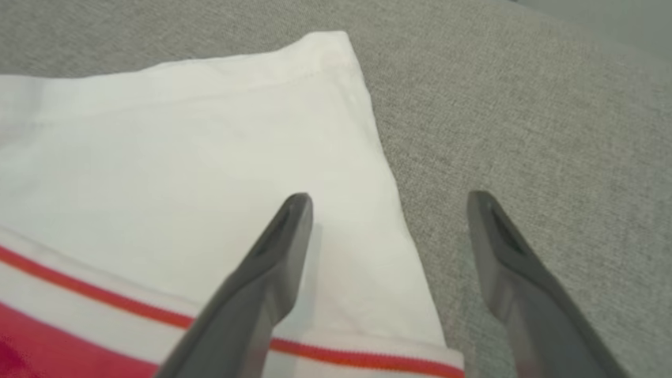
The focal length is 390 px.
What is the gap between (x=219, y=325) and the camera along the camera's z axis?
0.07 meters

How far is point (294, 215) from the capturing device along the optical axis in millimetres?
106

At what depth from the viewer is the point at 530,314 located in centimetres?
7.2

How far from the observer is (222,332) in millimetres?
73

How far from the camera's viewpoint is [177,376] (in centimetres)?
6.5

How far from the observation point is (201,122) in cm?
15.6

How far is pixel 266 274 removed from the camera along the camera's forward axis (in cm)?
8.6

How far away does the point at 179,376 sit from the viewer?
6.5cm

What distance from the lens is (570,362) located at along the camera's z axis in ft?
0.20
